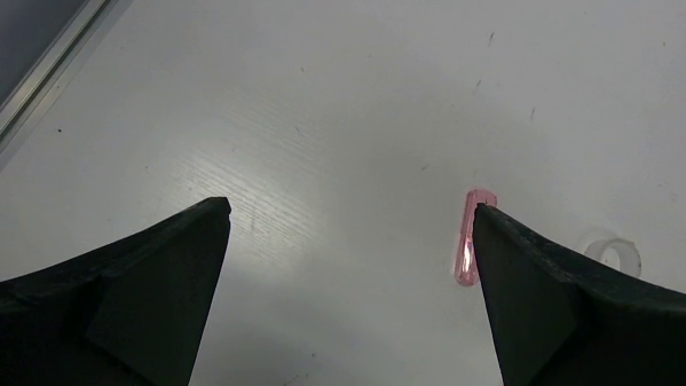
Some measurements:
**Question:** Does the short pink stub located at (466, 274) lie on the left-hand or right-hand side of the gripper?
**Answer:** Right.

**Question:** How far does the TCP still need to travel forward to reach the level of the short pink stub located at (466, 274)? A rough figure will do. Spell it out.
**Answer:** Nine centimetres.

